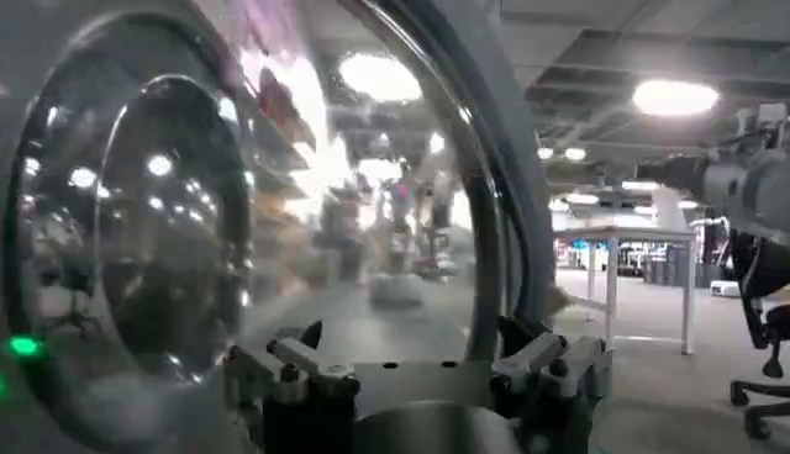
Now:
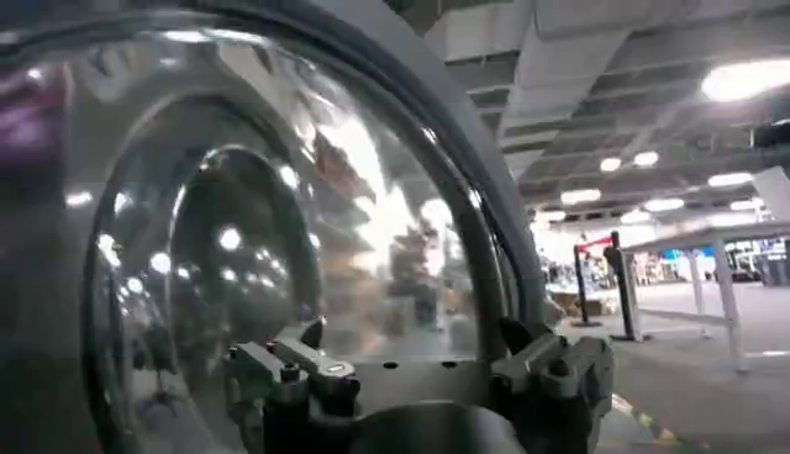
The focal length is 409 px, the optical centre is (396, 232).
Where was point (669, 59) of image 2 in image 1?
[612, 64]
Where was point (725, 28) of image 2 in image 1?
[662, 47]
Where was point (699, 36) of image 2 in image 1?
[641, 48]
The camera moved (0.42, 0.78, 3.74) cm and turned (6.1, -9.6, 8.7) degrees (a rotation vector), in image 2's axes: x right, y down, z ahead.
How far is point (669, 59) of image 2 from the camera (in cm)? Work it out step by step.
In image 1: (612, 64)
Lens distortion: small
Corrected for the turn = (612, 64) rotated by (-6.1, 9.6, -8.7) degrees = (669, 61)
Disparity in y = 61 - 59 = 2 px, too small to triangulate
Depth by eye ≈ 599.8 cm
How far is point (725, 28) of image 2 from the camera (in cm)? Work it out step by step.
In image 1: (662, 47)
Lens distortion: small
Corrected for the turn = (662, 47) rotated by (-6.1, 9.6, -8.7) degrees = (723, 32)
Disparity in y = 32 - 28 = 4 px, too small to triangulate
Depth by eye ≈ 587.6 cm
